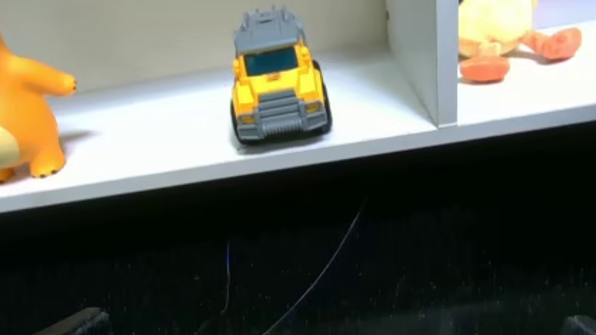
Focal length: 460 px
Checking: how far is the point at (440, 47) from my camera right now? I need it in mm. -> 278 mm.
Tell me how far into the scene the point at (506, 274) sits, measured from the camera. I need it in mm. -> 301 mm.
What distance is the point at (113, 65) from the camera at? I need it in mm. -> 468 mm.
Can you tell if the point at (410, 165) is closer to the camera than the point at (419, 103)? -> No.
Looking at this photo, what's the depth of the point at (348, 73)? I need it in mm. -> 404 mm.
